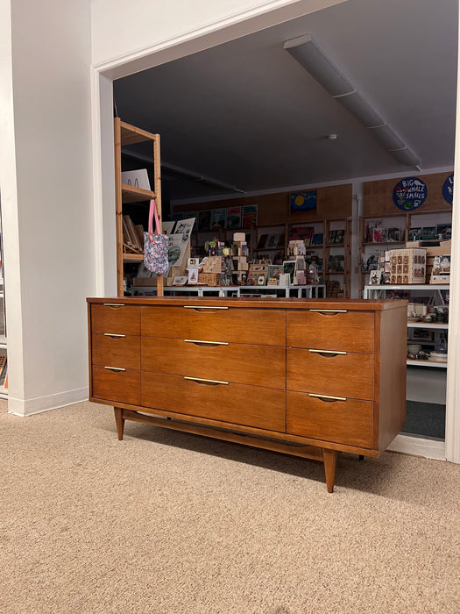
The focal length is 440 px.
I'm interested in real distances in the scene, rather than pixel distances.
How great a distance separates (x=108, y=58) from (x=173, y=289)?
2.14m

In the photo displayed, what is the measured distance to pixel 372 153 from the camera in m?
7.34

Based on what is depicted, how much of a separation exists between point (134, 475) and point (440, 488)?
54.3 inches

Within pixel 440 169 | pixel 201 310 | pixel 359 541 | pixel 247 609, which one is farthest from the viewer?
pixel 440 169

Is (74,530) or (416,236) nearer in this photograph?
(74,530)

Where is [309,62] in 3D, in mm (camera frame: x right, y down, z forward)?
(743, -2272, 4137)

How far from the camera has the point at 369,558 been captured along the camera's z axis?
56.8 inches

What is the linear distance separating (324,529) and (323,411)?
1.48 feet

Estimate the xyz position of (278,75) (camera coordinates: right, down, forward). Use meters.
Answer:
(0.50, -2.40, 4.61)

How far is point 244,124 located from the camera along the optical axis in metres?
5.94

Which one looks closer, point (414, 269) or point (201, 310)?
point (201, 310)

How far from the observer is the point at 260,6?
2.60 metres

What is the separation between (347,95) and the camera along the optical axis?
4.83m

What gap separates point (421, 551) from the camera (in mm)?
1478

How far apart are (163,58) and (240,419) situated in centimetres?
258

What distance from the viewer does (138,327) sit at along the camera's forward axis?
2.43 m

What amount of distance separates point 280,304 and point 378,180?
7794mm

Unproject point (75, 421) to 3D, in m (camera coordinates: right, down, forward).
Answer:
(-1.02, 0.76, 2.94)

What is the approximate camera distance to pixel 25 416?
3.04 metres

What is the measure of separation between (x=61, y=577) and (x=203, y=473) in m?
0.86

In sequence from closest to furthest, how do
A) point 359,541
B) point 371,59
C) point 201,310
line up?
point 359,541 < point 201,310 < point 371,59

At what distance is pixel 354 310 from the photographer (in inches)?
70.1
